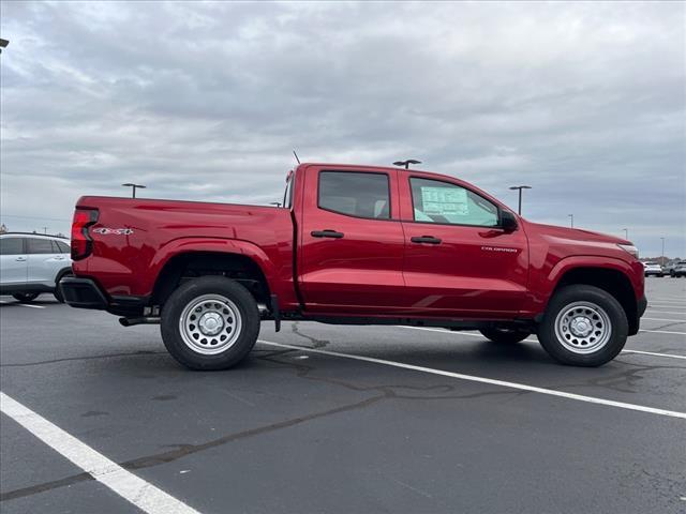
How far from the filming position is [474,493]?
311cm

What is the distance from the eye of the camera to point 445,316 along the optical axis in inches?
253

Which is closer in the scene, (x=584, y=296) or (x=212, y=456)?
(x=212, y=456)

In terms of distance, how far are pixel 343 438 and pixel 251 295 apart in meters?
2.53

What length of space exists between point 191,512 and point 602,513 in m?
1.94

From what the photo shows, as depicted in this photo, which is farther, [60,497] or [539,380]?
[539,380]

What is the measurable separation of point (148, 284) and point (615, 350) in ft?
15.9

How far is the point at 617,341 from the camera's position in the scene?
21.1 ft

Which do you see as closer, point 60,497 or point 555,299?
point 60,497

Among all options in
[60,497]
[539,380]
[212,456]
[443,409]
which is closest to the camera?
[60,497]

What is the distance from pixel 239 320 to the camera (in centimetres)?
598

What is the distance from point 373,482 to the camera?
3.23 meters

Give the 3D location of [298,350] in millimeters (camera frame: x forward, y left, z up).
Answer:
(7402, 538, -1135)

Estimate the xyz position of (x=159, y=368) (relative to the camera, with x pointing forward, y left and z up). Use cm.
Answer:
(619, 186, -113)

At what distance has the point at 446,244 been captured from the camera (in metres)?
6.25

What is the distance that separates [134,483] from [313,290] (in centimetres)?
314

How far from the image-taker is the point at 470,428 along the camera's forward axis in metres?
4.16

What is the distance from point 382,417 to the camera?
4.42 m

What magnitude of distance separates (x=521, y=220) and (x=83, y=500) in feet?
16.6

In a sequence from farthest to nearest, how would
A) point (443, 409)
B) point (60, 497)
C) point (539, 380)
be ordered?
1. point (539, 380)
2. point (443, 409)
3. point (60, 497)

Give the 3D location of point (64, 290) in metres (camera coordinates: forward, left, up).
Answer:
(5.89, 2.68, -0.33)

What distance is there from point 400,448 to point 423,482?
0.53 meters

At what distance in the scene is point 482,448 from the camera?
3787 millimetres
